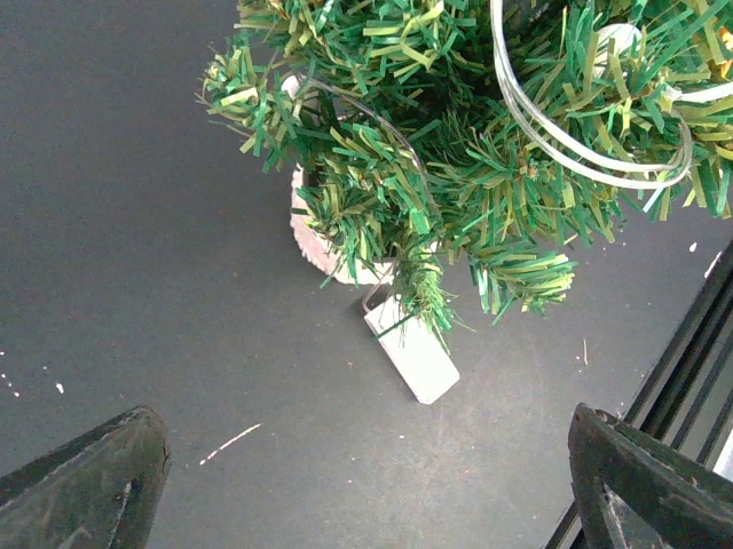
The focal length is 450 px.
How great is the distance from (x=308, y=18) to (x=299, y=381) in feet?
0.768

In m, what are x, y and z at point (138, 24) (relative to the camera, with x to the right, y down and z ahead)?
(-0.166, -0.184, 0.322)

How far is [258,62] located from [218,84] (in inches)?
9.40

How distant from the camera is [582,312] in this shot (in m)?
0.394

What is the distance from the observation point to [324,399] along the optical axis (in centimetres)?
30.5

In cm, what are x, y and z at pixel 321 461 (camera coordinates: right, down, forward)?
(-3.1, 12.0, 29.5)

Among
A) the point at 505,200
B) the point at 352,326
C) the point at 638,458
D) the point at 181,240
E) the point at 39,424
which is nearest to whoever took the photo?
the point at 638,458

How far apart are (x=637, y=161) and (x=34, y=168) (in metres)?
0.325

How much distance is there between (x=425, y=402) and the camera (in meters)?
0.323

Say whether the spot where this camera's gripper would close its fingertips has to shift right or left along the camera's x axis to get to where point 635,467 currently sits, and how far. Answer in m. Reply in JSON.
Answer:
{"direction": "right", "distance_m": 0.042}

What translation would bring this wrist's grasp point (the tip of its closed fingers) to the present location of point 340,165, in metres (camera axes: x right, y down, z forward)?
(-0.009, -0.066, 0.038)

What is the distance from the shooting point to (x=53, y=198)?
0.913ft

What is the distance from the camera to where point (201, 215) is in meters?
0.306

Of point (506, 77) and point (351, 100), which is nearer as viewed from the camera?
point (506, 77)

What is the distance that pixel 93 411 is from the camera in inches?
10.24

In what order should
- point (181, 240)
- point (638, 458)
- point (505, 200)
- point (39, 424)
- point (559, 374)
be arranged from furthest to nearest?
point (559, 374)
point (181, 240)
point (39, 424)
point (505, 200)
point (638, 458)

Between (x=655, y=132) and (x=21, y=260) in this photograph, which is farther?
(x=21, y=260)

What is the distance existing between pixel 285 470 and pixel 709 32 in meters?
0.289

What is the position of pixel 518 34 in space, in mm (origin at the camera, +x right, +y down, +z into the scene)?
(49, -79, 146)

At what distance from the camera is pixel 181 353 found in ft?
0.927

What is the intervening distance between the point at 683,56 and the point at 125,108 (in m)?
0.318

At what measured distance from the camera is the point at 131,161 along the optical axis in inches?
11.76

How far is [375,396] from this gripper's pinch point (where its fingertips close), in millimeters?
227

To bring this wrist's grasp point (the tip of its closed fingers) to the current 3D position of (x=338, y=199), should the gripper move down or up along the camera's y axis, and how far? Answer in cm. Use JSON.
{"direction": "up", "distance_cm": 5.8}

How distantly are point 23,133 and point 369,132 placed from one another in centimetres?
27.0

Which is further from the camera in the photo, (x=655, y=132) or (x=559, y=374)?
(x=559, y=374)

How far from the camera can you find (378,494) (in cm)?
30.3
